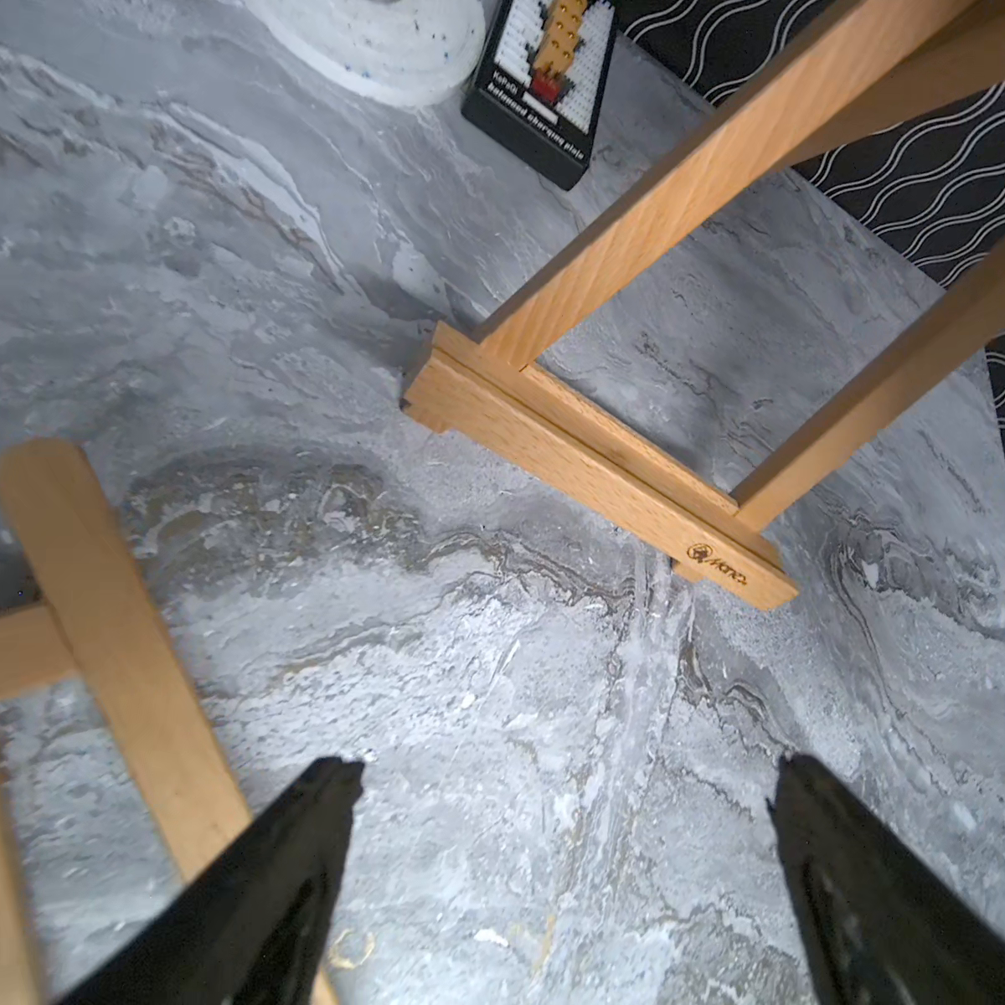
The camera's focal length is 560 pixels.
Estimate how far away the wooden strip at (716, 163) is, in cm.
15.6
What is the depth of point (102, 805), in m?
0.159
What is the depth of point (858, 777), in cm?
34.8
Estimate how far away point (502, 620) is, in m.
0.238
